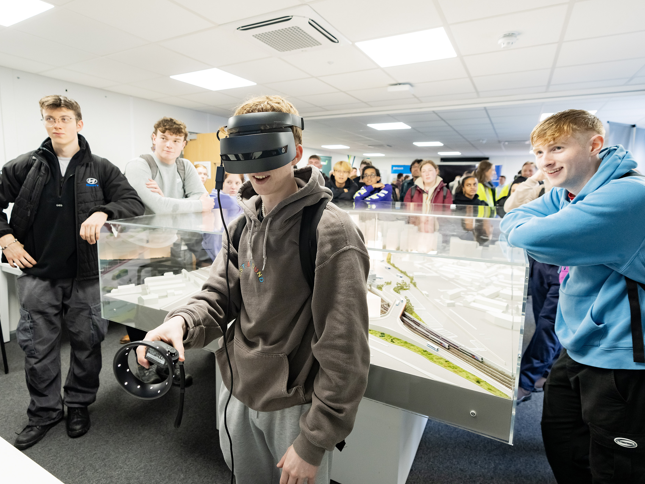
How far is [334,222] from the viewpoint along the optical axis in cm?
90

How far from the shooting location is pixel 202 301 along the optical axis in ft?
3.45

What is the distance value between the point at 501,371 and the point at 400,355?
338 mm

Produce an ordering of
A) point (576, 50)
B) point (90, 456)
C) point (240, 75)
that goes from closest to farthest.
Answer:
point (90, 456) < point (576, 50) < point (240, 75)

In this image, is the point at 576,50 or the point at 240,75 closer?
the point at 576,50

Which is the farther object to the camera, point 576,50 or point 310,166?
point 576,50

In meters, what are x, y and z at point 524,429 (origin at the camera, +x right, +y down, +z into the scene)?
(1.29, 1.19, 2.34)

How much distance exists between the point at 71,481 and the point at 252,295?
5.59ft

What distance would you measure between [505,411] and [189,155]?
725cm

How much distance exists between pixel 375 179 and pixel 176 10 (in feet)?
11.9

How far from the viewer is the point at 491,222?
2.30 meters

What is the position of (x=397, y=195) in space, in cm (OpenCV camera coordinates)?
(134, -83, 659)

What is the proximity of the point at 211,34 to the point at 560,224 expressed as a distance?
3.44 meters

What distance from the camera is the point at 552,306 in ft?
8.05

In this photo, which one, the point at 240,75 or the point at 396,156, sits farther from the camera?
the point at 396,156

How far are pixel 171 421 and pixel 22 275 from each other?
1245mm

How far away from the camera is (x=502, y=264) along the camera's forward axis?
3.90 ft

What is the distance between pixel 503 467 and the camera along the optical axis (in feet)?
6.49

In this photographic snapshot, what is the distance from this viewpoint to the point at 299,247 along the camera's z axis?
94 cm

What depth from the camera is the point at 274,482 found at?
112 cm

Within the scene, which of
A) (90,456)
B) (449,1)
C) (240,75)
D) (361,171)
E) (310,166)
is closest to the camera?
(310,166)

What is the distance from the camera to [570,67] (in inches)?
160

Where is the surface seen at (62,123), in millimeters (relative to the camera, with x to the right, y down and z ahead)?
(-1445, -659, 2105)
